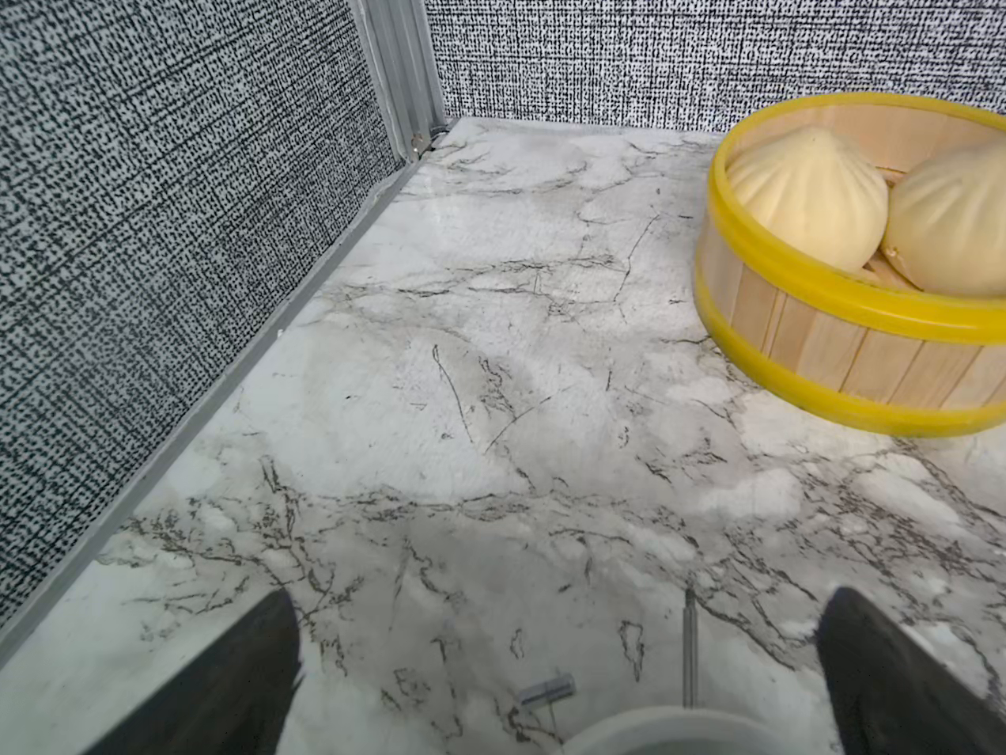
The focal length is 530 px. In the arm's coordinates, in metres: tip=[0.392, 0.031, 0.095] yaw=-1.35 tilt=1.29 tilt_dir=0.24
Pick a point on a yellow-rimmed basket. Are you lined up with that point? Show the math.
Yellow-rimmed basket: pixel (905, 358)
Going straight down, the gripper lands at: (568, 748)
Offset right in the image ≈ 0.127 m
Offset up in the image ≈ 0.096 m
Image right, in the arm's axes = (cos(yaw), sin(yaw)) = (cos(-1.35), sin(-1.35)) = (0.219, -0.976)
Image up, in the arm's axes = (-sin(yaw), cos(yaw)) = (0.976, 0.219)
Move = offset right * image right + offset up * image up = 0.127 * (0.219, -0.976) + 0.096 * (0.976, 0.219) = (0.122, -0.103) m
Goal = tip + move = (0.392, 0.031) + (0.122, -0.103) = (0.514, -0.072) m
Distance to move = sqrt(0.122^2 + (-0.103)^2) = 0.160 m
Lined up (within 0.02 m)? 0.160 >= 0.02, so no
